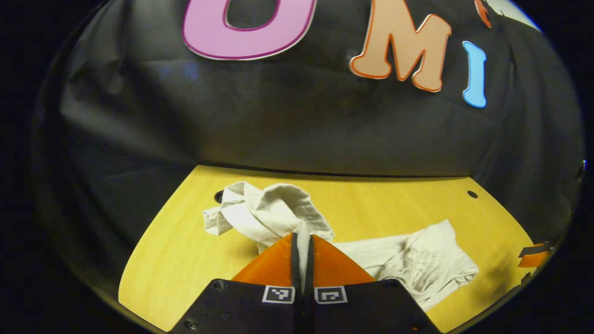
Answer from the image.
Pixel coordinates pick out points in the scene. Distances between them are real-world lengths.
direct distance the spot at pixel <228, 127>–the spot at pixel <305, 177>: 26 cm
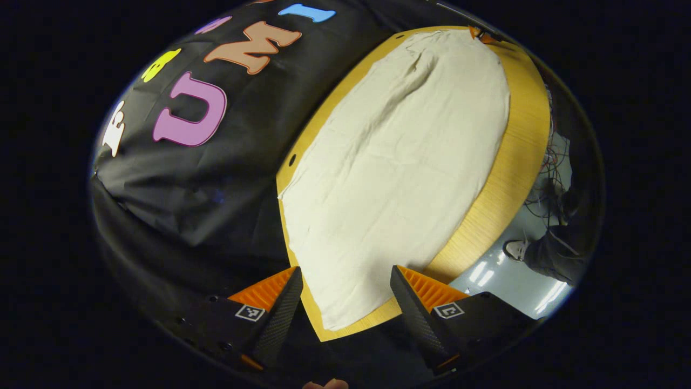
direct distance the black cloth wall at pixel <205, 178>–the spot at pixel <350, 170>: 59 cm
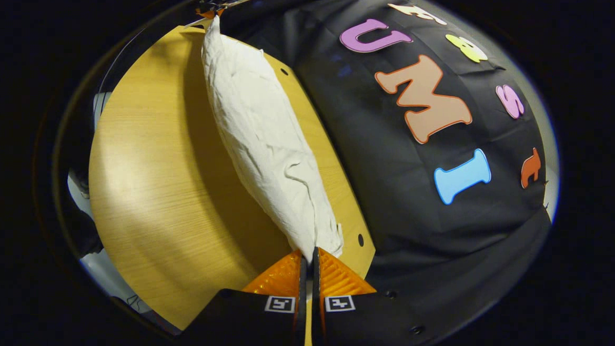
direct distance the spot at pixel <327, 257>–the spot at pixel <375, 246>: 71 cm
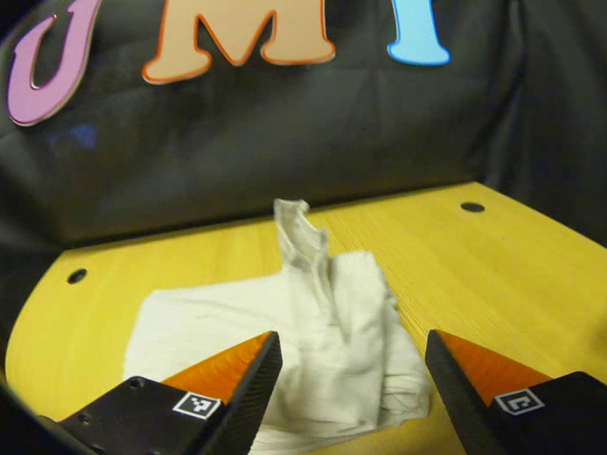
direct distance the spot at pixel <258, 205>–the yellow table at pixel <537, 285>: 51 cm
